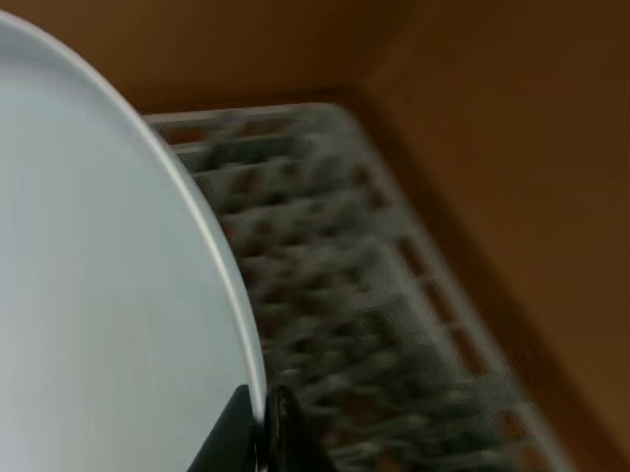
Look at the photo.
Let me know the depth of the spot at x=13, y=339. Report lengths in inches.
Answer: 5 inches
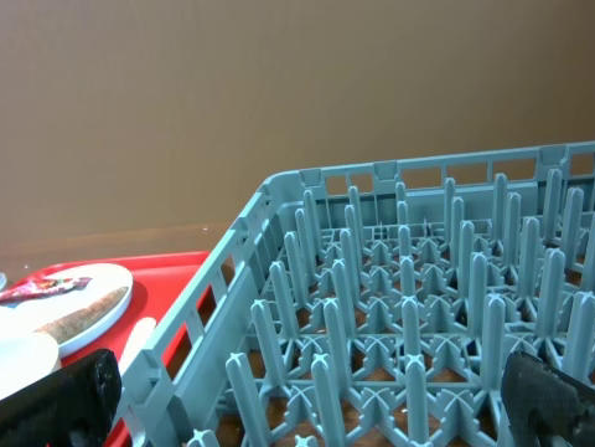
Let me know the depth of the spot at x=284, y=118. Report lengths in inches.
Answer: 23 inches
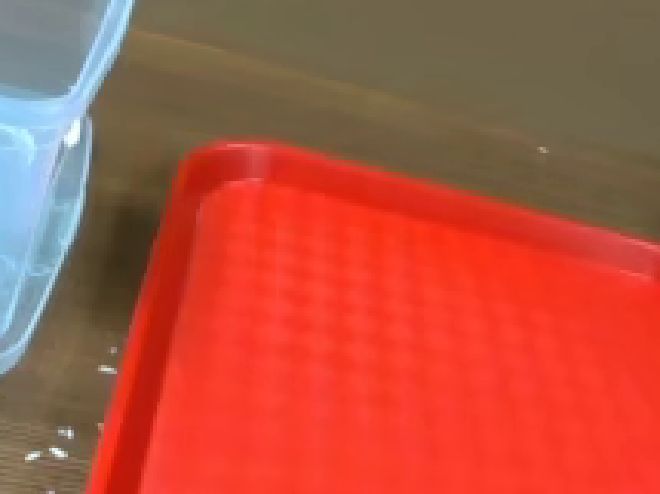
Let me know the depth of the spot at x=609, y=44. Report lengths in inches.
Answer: 24 inches
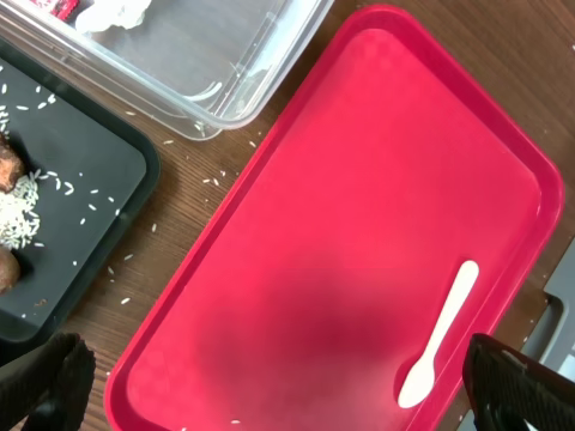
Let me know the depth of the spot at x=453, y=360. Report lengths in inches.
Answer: 16 inches
